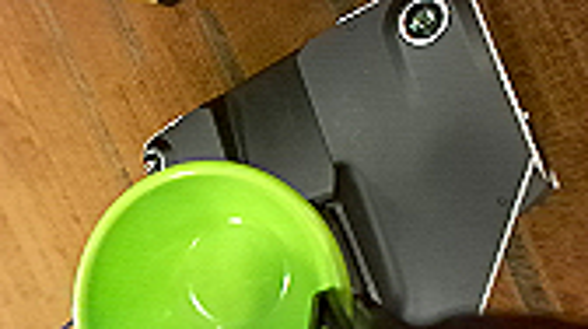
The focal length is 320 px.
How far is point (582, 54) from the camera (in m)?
0.518
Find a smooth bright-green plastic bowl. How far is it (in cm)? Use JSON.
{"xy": [204, 250], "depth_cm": 16.5}
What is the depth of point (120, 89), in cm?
105.3
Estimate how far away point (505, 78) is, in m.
0.351
